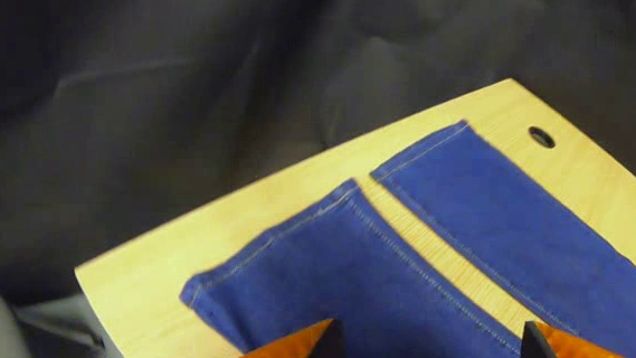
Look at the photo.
Please compute the straight-line distance between pixel (209, 256) and the tabletop seen at (616, 190). Reply in plain English.
Answer: The distance separating pixel (209, 256) and the tabletop seen at (616, 190) is roughly 643 mm.
Given the tabletop seen at (616, 190) and pixel (182, 252), return the one closer to the camera. Reply in plain English.
Answer: Comparing the tabletop seen at (616, 190) and pixel (182, 252), the smaller distance from the camera belongs to pixel (182, 252).
Please compute the straight-line distance between pixel (398, 331) and pixel (182, 252). Reply in plain English.
Answer: Between pixel (398, 331) and pixel (182, 252), the distance is 185 mm.
camera-to-pixel (399, 8) minus camera-to-pixel (303, 242)? Reply in plain English.
Answer: Compared with pixel (303, 242), pixel (399, 8) is farther from the lens by 410 mm.
Please report the distance between the lens and pixel (452, 58). Reply in plain English.
Answer: Seen from the camera, pixel (452, 58) lies at a depth of 741 mm.
Tell me if pixel (615, 41) is beyond 300 mm from the camera.
Answer: yes
